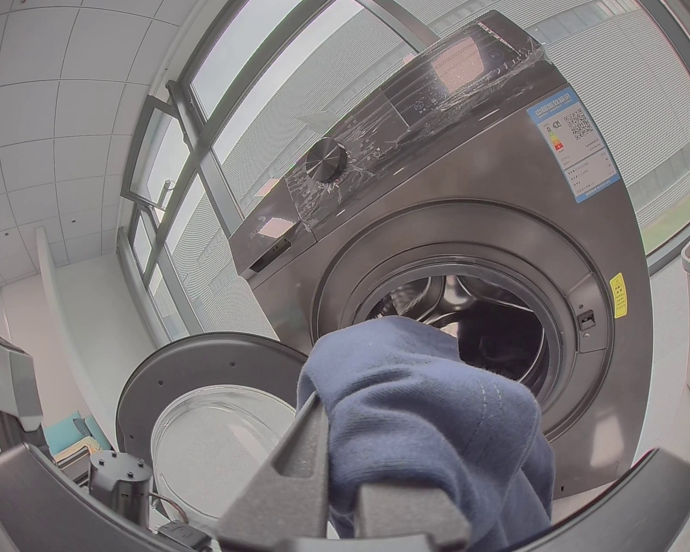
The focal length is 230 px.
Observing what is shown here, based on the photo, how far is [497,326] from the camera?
0.46 metres

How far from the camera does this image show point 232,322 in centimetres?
183.6

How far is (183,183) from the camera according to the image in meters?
1.67

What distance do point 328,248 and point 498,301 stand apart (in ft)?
1.44

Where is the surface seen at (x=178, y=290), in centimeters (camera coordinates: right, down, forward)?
(-186.2, 16.9, 219.8)

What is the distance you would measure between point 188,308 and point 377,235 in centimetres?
263.5

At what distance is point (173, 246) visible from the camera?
2148mm

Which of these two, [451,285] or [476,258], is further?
[451,285]

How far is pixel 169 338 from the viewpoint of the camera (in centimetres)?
276.9

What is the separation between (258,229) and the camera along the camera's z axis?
0.38 m

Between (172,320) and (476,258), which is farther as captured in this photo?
(172,320)

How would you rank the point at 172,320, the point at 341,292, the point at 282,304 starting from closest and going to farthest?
the point at 341,292 → the point at 282,304 → the point at 172,320

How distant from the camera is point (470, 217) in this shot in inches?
9.18

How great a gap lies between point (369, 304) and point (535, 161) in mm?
270

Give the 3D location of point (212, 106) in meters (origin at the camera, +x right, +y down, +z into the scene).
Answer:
(-1.039, -1.340, 1.362)

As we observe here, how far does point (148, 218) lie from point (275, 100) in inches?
92.14

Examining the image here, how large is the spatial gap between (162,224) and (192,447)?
105.61 inches

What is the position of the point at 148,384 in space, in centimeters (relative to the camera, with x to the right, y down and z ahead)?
(-31.6, 17.9, 27.4)

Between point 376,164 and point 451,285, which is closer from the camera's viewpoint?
point 376,164

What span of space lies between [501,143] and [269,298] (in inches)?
16.96

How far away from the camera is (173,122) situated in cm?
154.8

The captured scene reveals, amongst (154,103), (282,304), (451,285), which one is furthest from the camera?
(154,103)

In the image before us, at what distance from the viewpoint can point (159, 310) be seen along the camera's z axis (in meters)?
2.79
